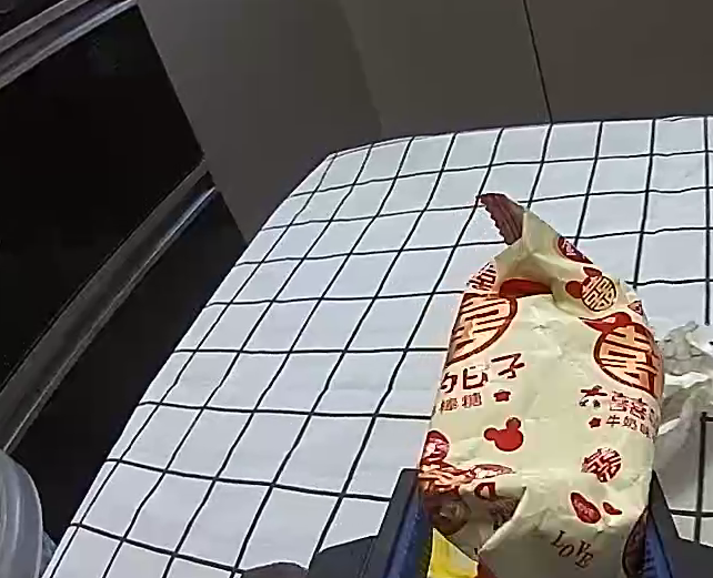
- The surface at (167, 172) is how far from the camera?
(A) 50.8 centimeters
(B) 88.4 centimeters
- B
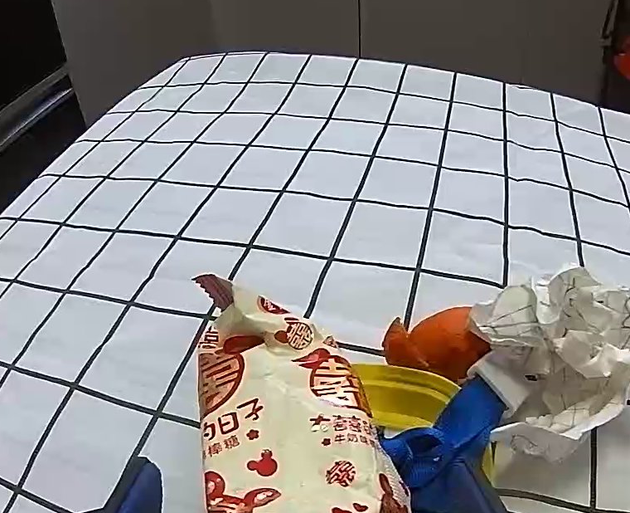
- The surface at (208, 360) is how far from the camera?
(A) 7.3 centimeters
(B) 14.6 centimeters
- B
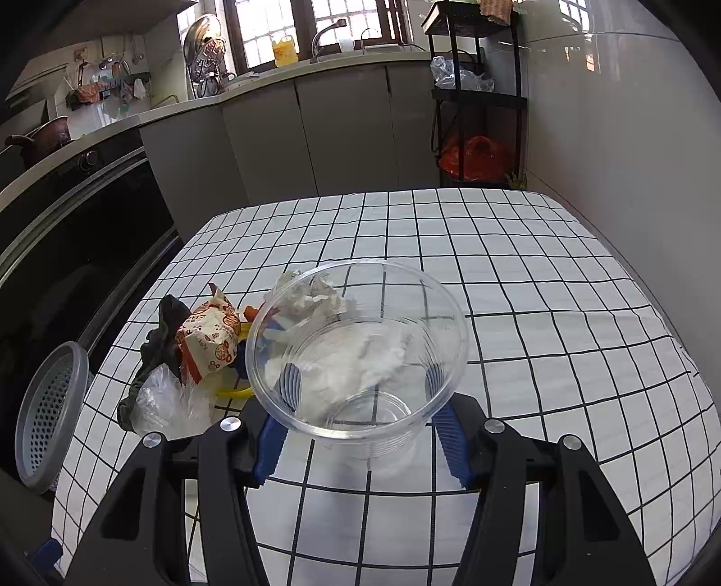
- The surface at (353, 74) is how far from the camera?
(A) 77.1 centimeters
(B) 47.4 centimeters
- A
